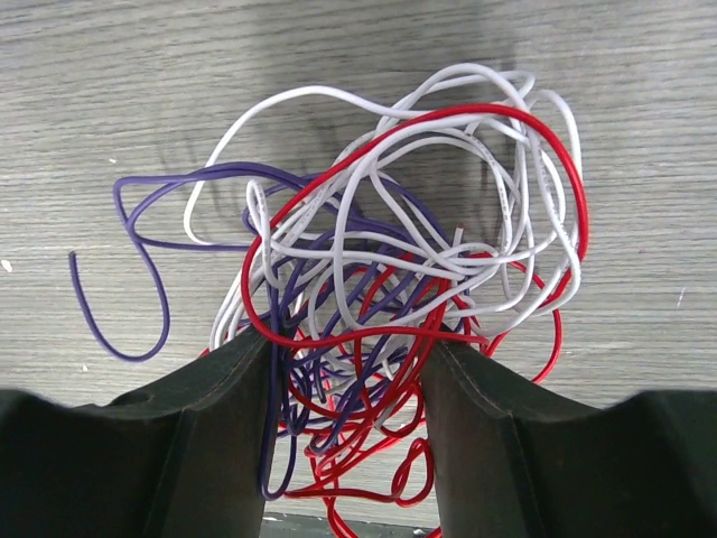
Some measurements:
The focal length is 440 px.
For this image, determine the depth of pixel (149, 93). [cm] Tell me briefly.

From where the picture was taken, pixel (149, 93) is about 13 centimetres away.

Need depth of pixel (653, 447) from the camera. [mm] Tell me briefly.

Pixel (653, 447) is at a depth of 36 millimetres.

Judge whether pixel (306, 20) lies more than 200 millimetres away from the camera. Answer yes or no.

no

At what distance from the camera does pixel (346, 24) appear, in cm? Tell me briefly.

Seen from the camera, pixel (346, 24) lies at a depth of 11 centimetres.

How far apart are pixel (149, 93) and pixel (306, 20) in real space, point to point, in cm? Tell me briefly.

distance from pixel (149, 93) to pixel (306, 20) is roughly 5 centimetres

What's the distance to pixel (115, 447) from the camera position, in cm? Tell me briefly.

Relative to the camera, pixel (115, 447) sits at a depth of 5 centimetres.

